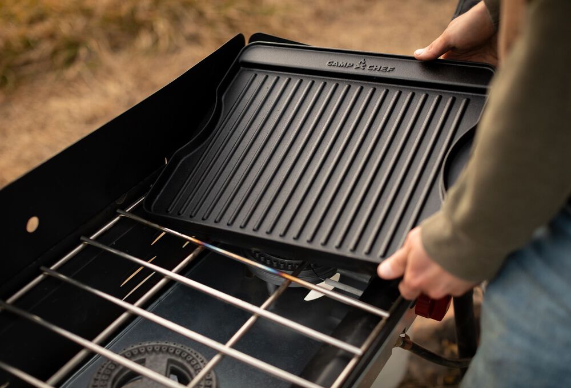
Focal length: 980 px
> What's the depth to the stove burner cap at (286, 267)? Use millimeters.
Roughly 1161 mm from the viewpoint.
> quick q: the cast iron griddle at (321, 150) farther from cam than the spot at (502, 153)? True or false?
True
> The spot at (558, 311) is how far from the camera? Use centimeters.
Close to 92.8 cm.
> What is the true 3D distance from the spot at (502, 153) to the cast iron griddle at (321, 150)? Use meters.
Around 0.327 m, point to point.
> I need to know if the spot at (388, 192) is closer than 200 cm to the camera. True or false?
True
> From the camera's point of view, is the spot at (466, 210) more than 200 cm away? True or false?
False
